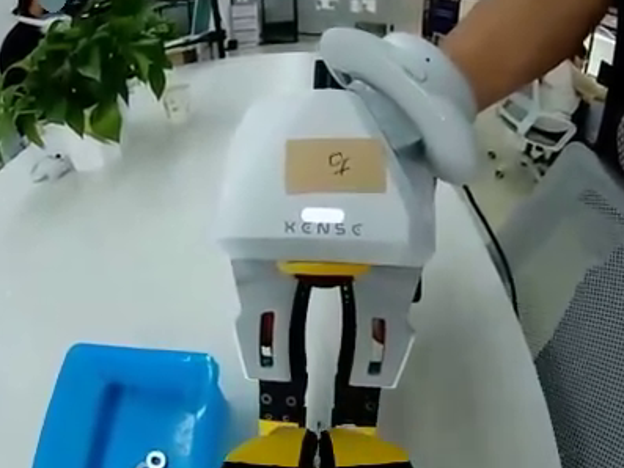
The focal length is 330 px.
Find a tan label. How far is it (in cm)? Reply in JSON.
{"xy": [324, 167], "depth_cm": 7.9}
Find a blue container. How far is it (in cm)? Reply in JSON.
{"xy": [124, 404], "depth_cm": 21.5}
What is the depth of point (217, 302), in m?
0.29
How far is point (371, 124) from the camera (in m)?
0.08
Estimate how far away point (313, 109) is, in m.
0.08
